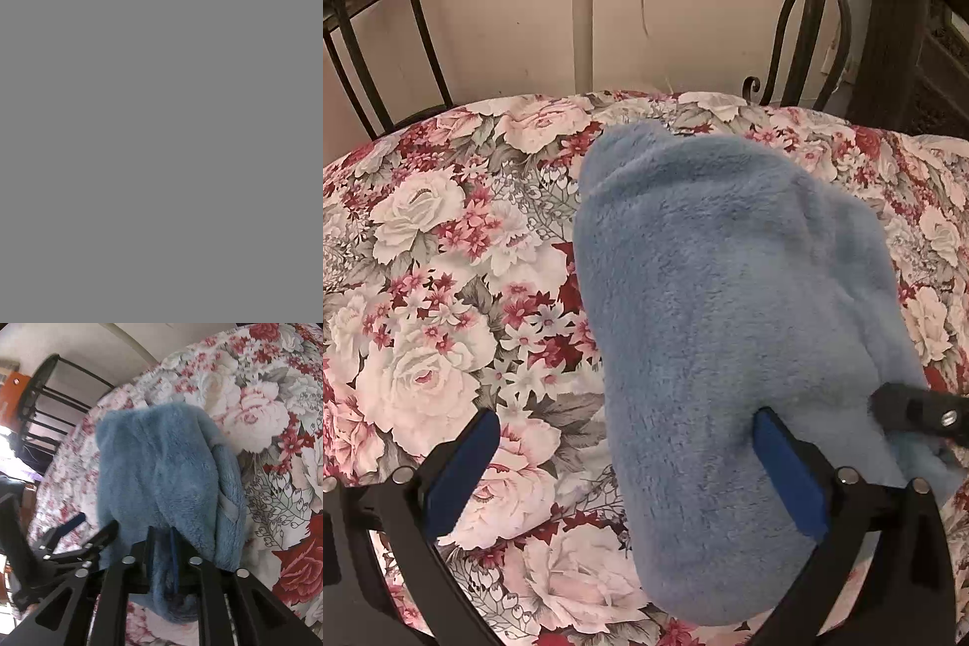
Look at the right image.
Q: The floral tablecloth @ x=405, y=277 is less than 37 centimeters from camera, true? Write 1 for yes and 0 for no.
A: 1
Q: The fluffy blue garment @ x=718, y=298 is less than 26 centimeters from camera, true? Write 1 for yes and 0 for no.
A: 1
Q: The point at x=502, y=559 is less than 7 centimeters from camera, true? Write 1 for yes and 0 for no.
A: 0
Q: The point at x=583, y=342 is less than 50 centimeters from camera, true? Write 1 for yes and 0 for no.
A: 1
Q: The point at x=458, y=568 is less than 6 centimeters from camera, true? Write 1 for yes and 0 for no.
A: 0
